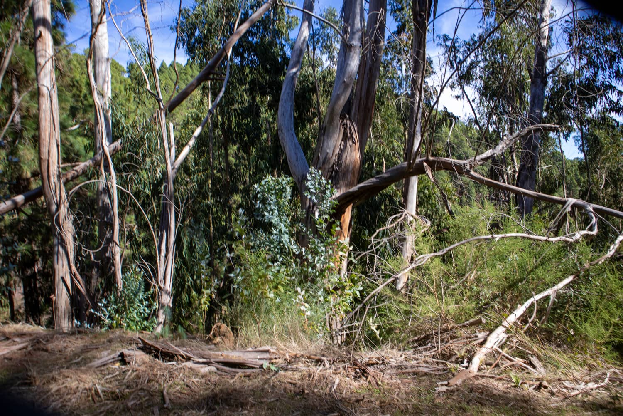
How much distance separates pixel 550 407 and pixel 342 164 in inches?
215

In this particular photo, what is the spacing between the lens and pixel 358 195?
7.53 m

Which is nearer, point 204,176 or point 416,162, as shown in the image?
point 416,162

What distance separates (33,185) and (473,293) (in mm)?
9736

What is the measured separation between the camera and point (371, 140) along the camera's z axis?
37.9 ft

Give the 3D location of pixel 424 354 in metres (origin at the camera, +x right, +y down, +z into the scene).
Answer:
(0.98, 1.27, 4.05)

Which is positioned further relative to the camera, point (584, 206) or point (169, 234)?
point (169, 234)

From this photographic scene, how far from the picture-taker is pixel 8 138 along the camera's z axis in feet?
30.4

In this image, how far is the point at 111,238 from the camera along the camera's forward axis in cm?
763

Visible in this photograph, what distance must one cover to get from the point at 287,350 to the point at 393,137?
946 cm

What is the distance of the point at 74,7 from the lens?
971cm

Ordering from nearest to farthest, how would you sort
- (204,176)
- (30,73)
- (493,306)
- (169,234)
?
1. (493,306)
2. (169,234)
3. (30,73)
4. (204,176)

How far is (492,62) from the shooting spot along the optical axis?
12219 millimetres

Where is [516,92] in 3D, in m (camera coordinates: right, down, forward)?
(6.51, -3.66, 14.80)

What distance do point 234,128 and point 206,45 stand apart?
2057 mm

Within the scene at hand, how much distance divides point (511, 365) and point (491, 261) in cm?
133

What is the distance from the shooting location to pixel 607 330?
400 centimetres

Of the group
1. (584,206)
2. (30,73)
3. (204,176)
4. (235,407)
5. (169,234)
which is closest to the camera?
(235,407)

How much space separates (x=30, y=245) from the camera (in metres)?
10.2

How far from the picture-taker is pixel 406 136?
13.0m

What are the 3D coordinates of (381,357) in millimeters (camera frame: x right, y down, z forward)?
(575, 1237, 3848)

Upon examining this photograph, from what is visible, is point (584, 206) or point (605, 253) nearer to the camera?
point (605, 253)

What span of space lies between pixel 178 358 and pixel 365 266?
15.2 ft
